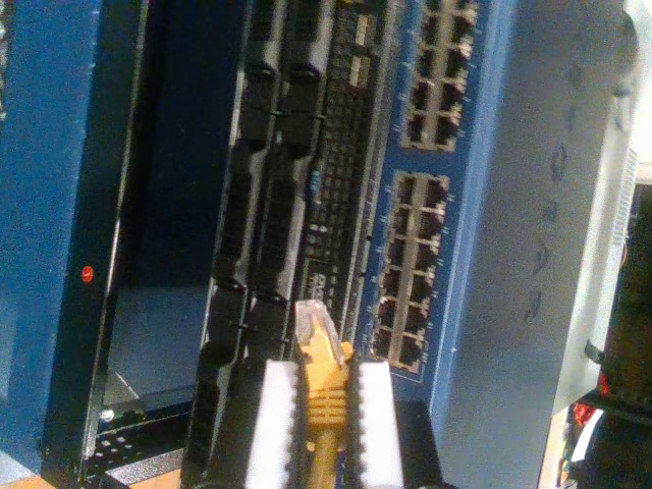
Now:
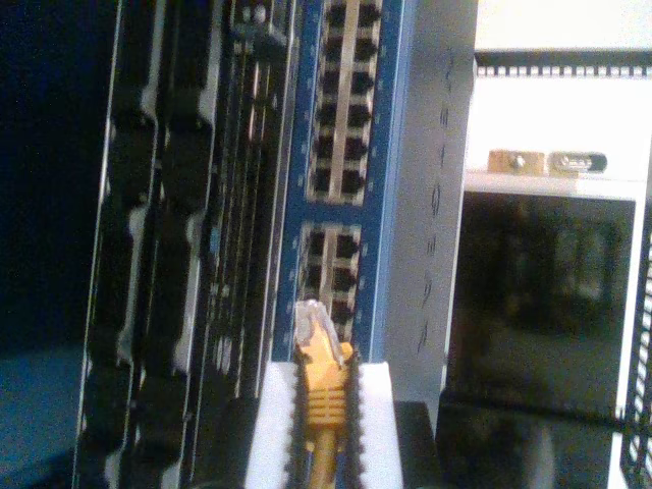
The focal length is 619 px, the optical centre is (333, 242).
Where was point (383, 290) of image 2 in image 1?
[470, 238]
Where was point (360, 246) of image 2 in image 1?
[447, 191]
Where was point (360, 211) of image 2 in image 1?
[450, 158]
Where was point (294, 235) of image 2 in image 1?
[388, 180]
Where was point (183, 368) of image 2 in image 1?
[285, 296]
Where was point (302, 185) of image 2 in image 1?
[398, 132]
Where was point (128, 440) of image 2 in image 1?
[238, 356]
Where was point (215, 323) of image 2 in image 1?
[313, 258]
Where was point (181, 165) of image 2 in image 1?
[295, 113]
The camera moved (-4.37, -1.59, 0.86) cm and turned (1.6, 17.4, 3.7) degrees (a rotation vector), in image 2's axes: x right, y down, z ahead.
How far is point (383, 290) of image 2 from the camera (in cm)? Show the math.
Same point in image 1: (470, 238)
Lens distortion: small
Without the rotation = (470, 238) rotated by (-1.6, -17.4, -3.7) degrees = (280, 253)
Parallax in x = 280 - 383 = -103 px
Pixels from centre = 280 - 333 = -53 px
Depth = (focal length × move right - pixels from centre × move ahead) / parallax = (619 × (-4.37) - (-53) × 0.86) / (-103) = (-2705.03 - (-45.58)) / (-103) = -2659.45 / (-103) = 25.8 cm
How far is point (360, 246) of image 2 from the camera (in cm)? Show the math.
Same point in image 1: (447, 191)
Lens distortion: small
Without the rotation = (447, 191) rotated by (-1.6, -17.4, -3.7) degrees = (255, 208)
Parallax in x = 255 - 360 = -105 px
Pixels from centre = 255 - 333 = -78 px
Depth = (focal length × move right - pixels from centre × move ahead) / parallax = (619 × (-4.37) - (-78) × 0.86) / (-105) = (-2705.03 - (-67.08)) / (-105) = -2637.95 / (-105) = 25.1 cm
